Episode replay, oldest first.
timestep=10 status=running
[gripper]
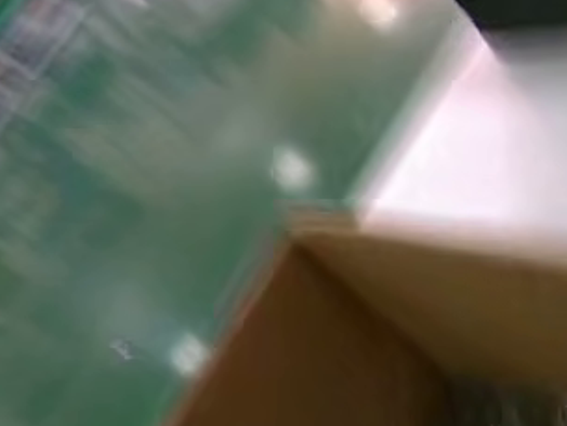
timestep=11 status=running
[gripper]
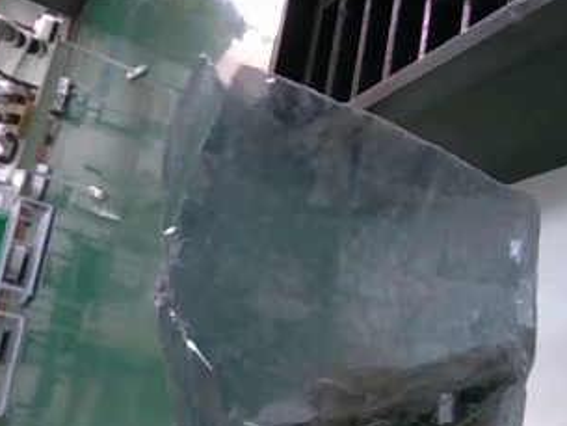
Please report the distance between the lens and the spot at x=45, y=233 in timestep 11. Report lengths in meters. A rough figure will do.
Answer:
Looks like 6.19 meters.
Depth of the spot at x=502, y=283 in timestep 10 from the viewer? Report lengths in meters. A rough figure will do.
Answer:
About 0.24 meters.
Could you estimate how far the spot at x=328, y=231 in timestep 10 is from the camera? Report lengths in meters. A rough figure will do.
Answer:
I'd say 0.28 meters.
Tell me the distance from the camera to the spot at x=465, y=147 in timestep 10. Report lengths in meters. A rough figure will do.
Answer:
It's roughly 0.52 meters from the lens.
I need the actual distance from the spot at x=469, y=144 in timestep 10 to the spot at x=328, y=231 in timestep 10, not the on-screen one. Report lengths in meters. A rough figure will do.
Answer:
That's roughly 0.27 meters.
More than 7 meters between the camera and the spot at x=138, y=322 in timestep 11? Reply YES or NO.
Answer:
NO
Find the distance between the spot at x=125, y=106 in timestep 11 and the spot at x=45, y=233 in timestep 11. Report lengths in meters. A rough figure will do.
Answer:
About 1.57 meters.
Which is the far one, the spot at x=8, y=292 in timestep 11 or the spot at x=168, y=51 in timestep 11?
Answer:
Looks like the spot at x=8, y=292 in timestep 11.
